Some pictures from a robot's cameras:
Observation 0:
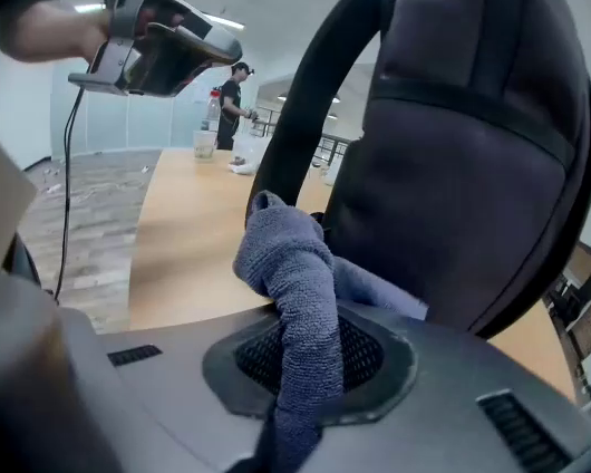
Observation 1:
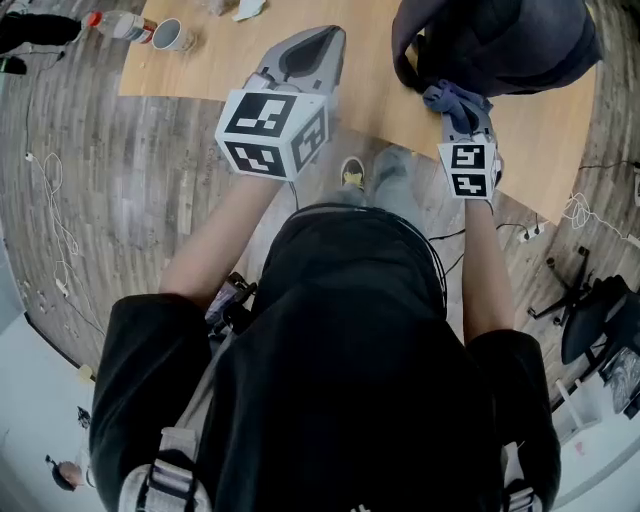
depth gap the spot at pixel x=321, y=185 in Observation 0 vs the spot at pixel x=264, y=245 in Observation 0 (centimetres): 46
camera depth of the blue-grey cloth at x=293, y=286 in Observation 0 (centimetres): 8
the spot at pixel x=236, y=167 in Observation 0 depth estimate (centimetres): 45
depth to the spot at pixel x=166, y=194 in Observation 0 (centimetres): 27
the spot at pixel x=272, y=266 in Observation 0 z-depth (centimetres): 8
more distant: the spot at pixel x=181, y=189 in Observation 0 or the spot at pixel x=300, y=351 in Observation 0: spot at pixel x=181, y=189 in Observation 0
